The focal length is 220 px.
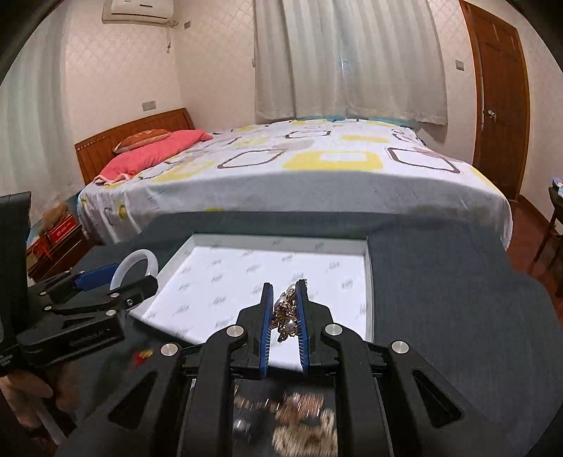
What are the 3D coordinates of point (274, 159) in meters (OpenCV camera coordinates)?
(-0.029, -0.234, 0.635)

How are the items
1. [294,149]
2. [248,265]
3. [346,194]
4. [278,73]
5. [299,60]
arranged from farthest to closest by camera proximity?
[278,73]
[299,60]
[294,149]
[346,194]
[248,265]

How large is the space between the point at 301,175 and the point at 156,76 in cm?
214.3

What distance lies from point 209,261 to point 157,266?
191 millimetres

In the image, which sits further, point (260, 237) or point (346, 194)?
point (346, 194)

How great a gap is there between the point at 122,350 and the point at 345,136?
1.022 metres

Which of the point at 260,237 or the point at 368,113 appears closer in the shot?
the point at 260,237

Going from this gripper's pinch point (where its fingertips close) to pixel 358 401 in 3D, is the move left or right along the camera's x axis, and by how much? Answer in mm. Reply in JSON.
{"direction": "right", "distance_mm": 18}

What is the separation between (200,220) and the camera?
0.539 meters

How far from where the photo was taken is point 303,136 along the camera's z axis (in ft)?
3.126

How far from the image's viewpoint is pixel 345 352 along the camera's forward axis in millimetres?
63

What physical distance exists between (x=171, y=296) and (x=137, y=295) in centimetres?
19.4

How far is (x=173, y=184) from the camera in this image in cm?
63.7

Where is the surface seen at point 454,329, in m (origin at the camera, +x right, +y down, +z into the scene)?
(0.215, 0.119, 0.190)

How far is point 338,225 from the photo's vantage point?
1.411 feet

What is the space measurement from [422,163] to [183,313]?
638 mm

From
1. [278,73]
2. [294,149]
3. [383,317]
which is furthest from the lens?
[278,73]

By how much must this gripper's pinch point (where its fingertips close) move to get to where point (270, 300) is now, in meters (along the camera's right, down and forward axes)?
(-0.008, -0.004, -0.026)

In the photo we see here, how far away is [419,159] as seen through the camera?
0.521 metres

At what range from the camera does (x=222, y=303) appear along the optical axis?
0.285 m

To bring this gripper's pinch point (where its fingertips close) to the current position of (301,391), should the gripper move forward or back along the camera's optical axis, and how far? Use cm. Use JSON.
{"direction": "forward", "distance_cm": 4.6}

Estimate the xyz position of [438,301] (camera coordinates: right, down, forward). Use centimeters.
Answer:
(21.3, 9.2, 23.2)

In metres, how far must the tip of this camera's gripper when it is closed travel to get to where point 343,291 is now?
0.171

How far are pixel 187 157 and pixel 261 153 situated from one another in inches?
20.24

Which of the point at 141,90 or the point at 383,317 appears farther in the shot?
the point at 141,90

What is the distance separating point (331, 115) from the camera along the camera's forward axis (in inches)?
60.49

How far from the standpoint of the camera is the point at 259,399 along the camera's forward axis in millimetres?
172
